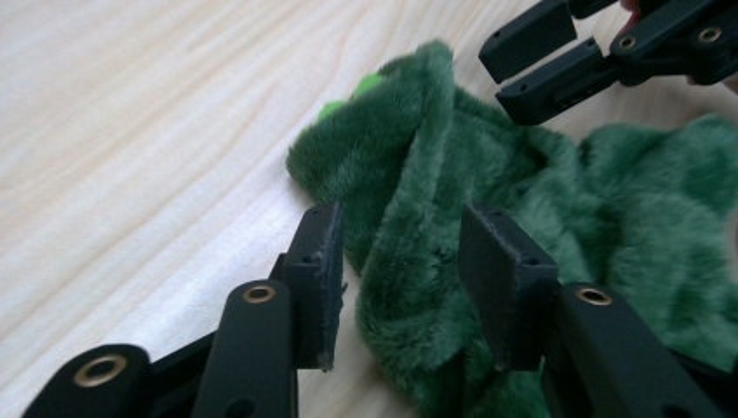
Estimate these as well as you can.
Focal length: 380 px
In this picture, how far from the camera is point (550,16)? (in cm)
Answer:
16.6cm
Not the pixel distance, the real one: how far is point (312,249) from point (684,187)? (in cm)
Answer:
14.7cm
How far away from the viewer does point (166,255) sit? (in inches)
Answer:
5.7in
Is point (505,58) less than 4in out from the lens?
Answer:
no
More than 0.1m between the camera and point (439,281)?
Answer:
yes
